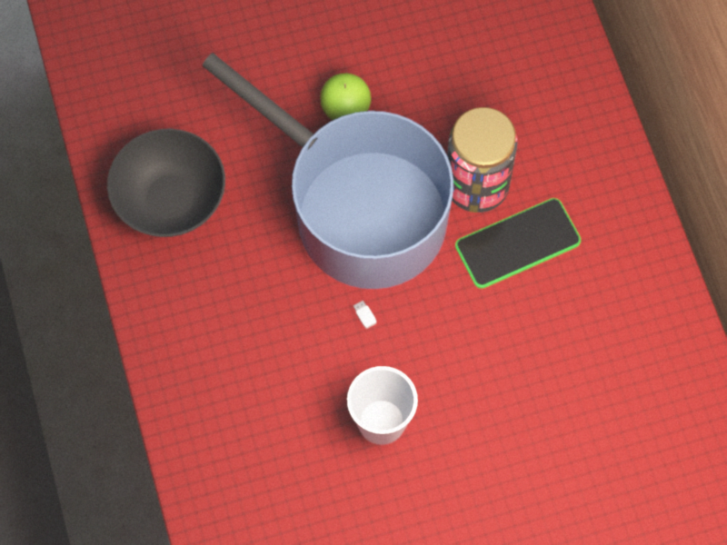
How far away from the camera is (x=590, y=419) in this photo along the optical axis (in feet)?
7.104

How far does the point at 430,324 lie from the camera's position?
7.253 feet

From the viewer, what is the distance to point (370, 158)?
7.515ft

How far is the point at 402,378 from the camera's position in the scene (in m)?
2.091

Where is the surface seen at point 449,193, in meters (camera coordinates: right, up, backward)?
(0.108, 0.100, -2.175)

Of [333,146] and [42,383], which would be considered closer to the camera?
[333,146]

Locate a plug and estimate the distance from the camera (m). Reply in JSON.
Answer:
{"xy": [364, 314], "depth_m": 2.207}

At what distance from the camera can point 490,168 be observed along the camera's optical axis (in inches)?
84.33

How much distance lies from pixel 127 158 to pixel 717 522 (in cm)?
87.8

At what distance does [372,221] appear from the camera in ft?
7.409

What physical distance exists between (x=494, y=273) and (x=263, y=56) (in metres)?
0.441

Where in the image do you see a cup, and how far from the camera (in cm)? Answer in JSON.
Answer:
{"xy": [382, 403], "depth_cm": 216.9}

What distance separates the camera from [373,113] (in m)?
2.191

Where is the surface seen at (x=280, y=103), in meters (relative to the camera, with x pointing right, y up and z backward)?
(-0.111, 0.227, -2.325)

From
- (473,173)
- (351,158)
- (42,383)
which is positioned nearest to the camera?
(473,173)

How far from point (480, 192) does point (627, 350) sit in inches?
10.77

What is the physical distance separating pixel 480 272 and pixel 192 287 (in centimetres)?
37.1

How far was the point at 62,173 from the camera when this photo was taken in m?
3.254

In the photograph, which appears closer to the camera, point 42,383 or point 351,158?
point 351,158
